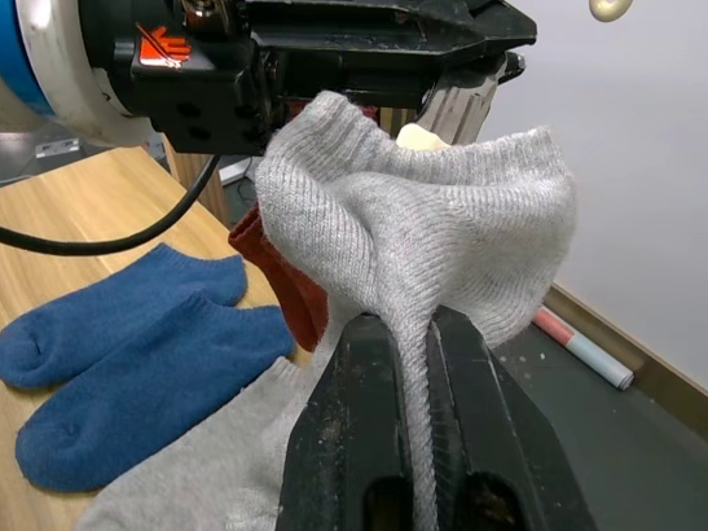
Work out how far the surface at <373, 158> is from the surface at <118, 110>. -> 7.9 cm
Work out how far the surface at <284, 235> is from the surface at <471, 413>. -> 4.9 cm
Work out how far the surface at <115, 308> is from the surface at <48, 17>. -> 30.2 cm
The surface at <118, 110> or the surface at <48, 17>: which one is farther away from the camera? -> the surface at <118, 110>
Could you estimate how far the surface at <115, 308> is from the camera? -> 38.2 cm
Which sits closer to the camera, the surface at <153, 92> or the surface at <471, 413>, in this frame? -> the surface at <471, 413>
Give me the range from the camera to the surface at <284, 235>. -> 9.6 cm
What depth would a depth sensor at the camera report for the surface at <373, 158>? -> 10.7 cm
